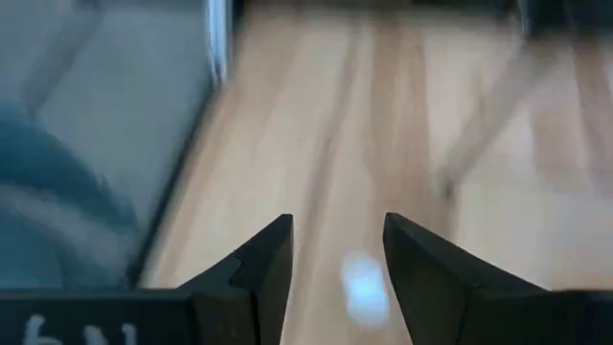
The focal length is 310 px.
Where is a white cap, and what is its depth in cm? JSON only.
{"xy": [363, 282], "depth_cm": 24.9}
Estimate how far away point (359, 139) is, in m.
0.294
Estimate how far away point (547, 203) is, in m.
0.254
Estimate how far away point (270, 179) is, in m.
0.290
